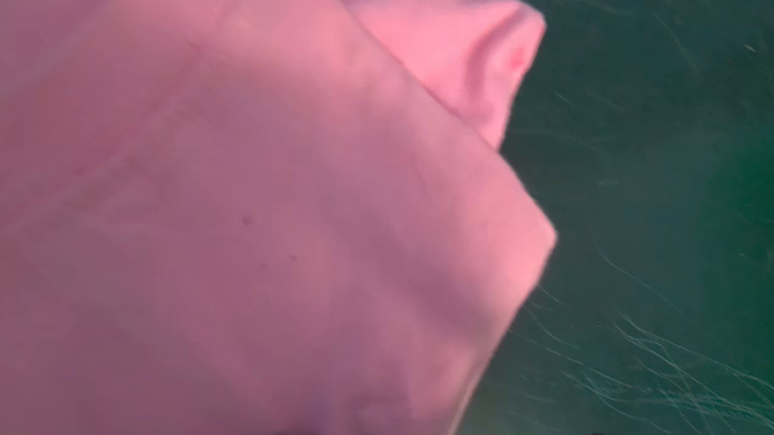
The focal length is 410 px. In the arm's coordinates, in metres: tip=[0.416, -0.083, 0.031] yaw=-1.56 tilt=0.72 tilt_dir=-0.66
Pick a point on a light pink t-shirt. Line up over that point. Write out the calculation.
Light pink t-shirt: at (205, 234)
Where the gripper would land: (406, 391)
Gap right in the picture: about -0.050 m
Gap up in the picture: about 0.041 m
Picture right, in the arm's axes = (cos(yaw), sin(yaw)) = (cos(-1.56), sin(-1.56)) = (0.011, -1.000)
Picture up, in the arm's axes = (-sin(yaw), cos(yaw)) = (1.000, 0.011)
Move = gap right * picture right + gap up * picture up = -0.050 * (0.011, -1.000) + 0.041 * (1.000, 0.011) = (0.040, 0.050) m
Goal = tip + move = (0.416, -0.083) + (0.040, 0.050) = (0.456, -0.033) m
Length of the move = sqrt(0.040^2 + 0.050^2) = 0.064 m
Lined up already (within 0.02 m)? 0.064 >= 0.02, so no
